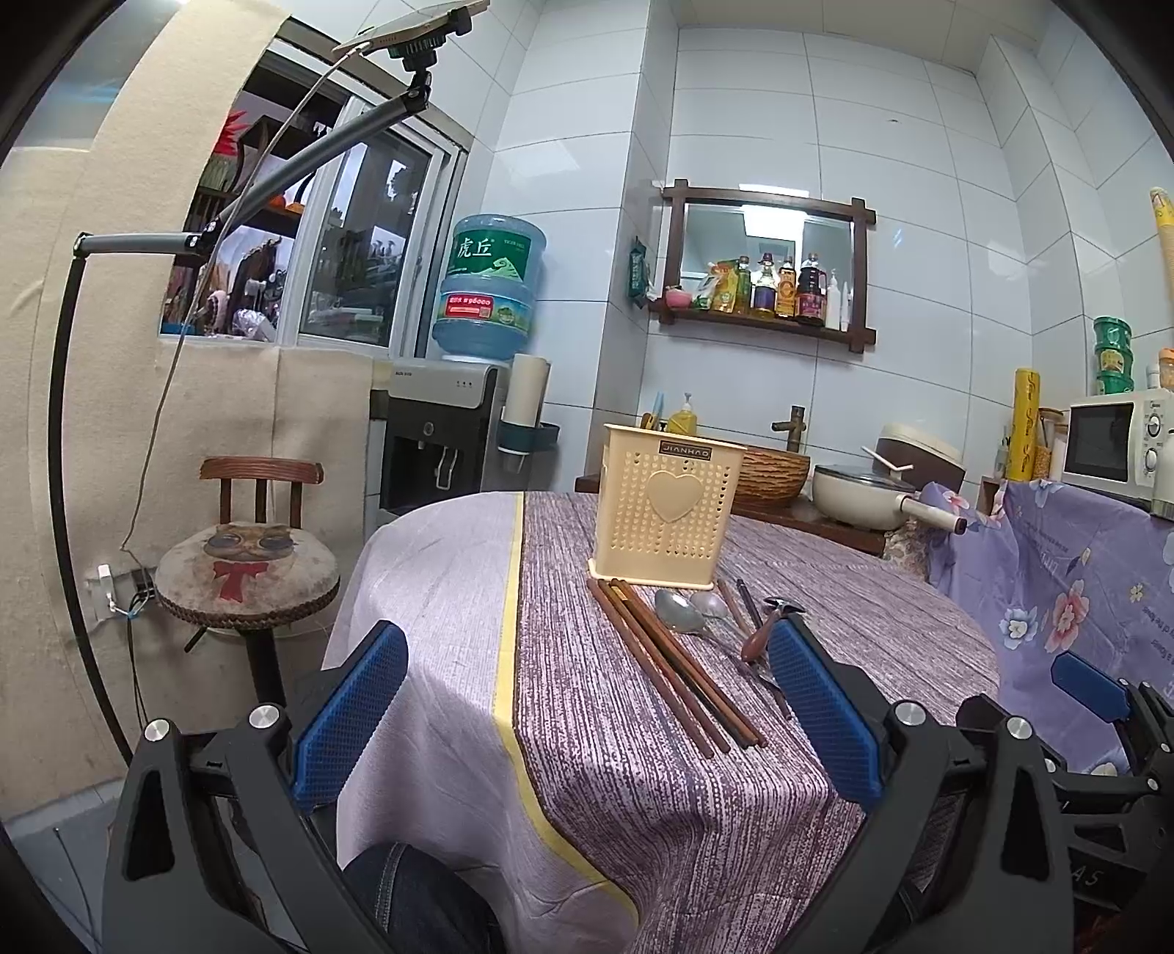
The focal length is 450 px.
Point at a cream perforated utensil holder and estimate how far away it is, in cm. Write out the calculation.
Position in the image: (665, 507)
Edges: (599, 500), (728, 519)
Span in the image = √((728 - 599)² + (519 - 500)²) = 130 px
Real span ≈ 13.4 cm
Distance from the camera = focal length · real span / span in the image = 450 · 13.4 / 130 = 46.4 cm
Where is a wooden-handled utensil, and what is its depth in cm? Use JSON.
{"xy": [756, 641], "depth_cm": 30.0}
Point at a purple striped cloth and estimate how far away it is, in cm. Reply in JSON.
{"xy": [661, 771], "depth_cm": 18.9}
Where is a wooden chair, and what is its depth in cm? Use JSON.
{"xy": [250, 566], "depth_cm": 51.8}
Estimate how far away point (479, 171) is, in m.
1.186
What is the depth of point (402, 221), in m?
1.057
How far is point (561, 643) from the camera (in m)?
0.313
